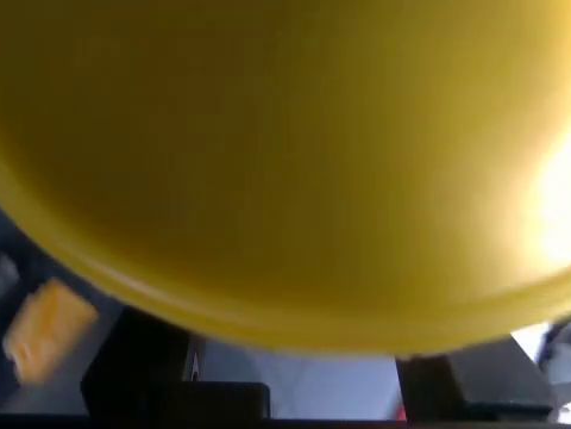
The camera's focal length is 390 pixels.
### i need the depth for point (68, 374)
Roughly 31.2 cm from the viewpoint.

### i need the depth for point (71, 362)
Roughly 31.5 cm from the viewpoint.

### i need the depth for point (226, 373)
Roughly 29.5 cm from the viewpoint.

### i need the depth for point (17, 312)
Roughly 26.1 cm from the viewpoint.

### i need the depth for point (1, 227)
Roughly 26.0 cm from the viewpoint.

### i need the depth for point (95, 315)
Roughly 33.1 cm from the viewpoint.

